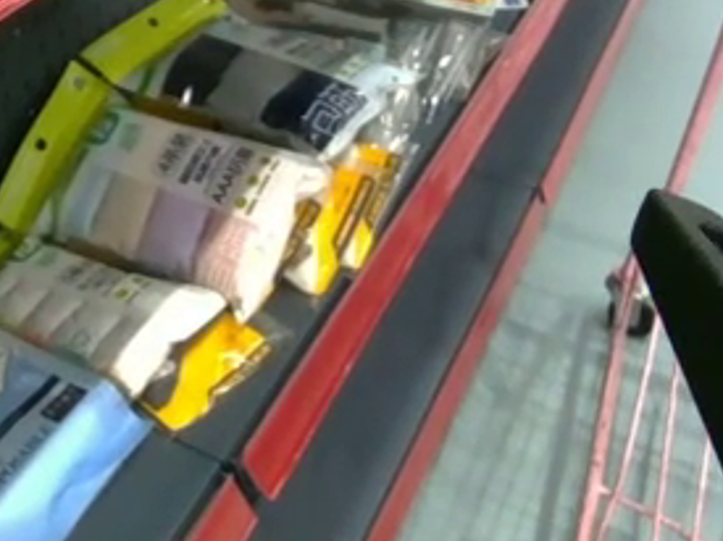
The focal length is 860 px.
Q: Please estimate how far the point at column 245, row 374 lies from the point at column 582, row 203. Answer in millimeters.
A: It comes to 1060 millimeters.
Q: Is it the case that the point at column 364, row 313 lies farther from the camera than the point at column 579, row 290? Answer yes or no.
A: No
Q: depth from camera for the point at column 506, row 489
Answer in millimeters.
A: It's roughly 1143 millimeters from the lens.
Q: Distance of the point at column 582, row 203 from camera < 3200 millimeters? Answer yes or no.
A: Yes
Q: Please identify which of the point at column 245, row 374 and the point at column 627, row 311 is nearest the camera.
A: The point at column 245, row 374 is in front.
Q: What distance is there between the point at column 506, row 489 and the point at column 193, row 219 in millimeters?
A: Just about 682 millimeters.
